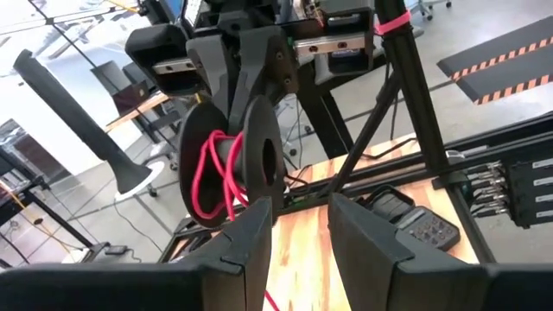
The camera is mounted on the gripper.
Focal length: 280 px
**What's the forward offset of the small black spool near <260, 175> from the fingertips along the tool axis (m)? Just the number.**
0.030

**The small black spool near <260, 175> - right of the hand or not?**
No.

